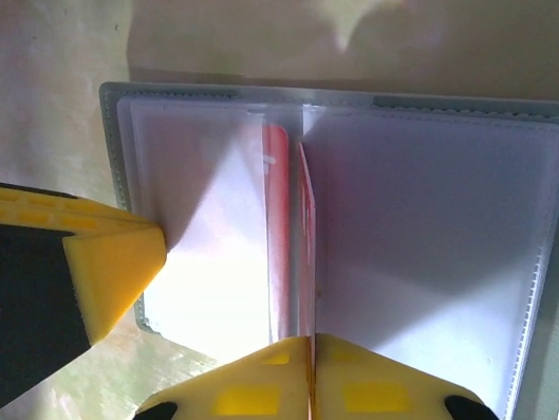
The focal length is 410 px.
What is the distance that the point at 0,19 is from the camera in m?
0.181

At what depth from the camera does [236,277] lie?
0.146m

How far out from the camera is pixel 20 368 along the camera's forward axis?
118 mm

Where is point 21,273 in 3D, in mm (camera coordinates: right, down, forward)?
(-67, 17, 111)

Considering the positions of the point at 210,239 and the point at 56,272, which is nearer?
the point at 56,272

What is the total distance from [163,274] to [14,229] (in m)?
0.064

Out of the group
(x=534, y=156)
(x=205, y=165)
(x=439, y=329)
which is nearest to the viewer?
(x=534, y=156)

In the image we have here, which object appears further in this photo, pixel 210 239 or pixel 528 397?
pixel 210 239

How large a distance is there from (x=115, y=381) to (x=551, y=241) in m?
0.218

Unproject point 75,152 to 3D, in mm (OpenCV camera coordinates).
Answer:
(-88, -25, 182)

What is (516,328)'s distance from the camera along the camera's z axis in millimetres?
97

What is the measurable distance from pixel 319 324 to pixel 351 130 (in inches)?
2.43

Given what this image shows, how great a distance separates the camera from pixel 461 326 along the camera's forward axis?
0.106 metres

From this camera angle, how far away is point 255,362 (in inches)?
3.09

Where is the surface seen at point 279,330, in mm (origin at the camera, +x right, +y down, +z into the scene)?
(0, 41, 141)

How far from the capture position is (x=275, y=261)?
0.436ft

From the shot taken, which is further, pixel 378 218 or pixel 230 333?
pixel 230 333

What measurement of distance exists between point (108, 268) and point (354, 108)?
0.086 m

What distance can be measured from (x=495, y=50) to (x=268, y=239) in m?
0.082

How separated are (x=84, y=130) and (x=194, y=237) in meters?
0.071

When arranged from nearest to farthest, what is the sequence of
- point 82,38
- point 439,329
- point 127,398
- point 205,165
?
1. point 439,329
2. point 205,165
3. point 82,38
4. point 127,398

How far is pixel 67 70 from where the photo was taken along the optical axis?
0.168 m

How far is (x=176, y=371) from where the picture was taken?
7.59 inches
